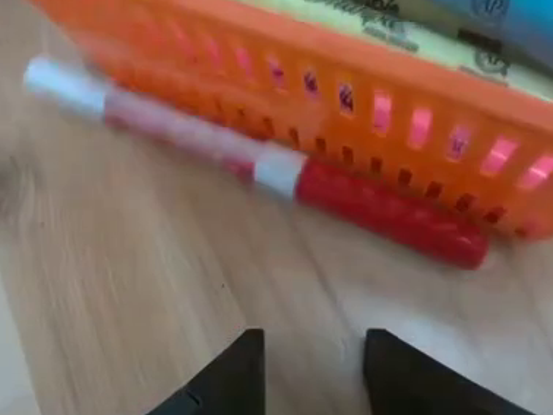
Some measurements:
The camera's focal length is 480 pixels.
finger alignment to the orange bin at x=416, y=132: Right by 1.5 cm; up by 4.8 cm.
